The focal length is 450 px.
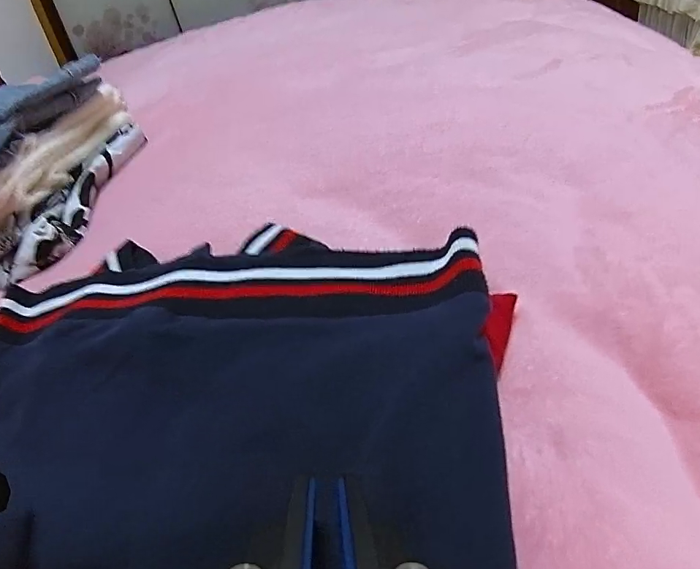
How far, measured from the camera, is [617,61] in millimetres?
469

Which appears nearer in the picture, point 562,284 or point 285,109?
point 562,284

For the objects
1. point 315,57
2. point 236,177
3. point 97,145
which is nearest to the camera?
point 236,177

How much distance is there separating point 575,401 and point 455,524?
0.08 m

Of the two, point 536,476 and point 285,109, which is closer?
point 536,476

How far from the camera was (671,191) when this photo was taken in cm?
25.8

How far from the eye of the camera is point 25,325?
226 mm

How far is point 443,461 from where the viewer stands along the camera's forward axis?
0.14 m

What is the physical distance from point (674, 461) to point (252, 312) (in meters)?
0.20

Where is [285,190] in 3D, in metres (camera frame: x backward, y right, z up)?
(-0.319, -0.046, 0.069)

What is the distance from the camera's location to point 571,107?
1.200ft

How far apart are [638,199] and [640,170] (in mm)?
44

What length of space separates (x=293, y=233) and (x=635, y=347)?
0.624 feet

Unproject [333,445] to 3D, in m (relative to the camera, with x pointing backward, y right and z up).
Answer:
(-0.145, -0.005, -0.055)

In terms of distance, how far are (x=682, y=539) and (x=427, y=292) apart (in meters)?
0.15

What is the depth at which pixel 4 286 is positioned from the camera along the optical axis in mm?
331

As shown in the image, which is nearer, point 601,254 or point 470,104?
point 601,254

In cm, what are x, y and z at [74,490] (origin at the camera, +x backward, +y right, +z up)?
(-15.3, -12.1, -8.5)

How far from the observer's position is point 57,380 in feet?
0.63

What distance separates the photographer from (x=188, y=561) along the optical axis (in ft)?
0.42

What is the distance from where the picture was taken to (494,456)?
0.13 m

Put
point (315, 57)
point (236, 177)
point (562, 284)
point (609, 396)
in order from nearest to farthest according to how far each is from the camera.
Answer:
point (609, 396) → point (562, 284) → point (236, 177) → point (315, 57)

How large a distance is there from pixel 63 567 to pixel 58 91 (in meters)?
0.44
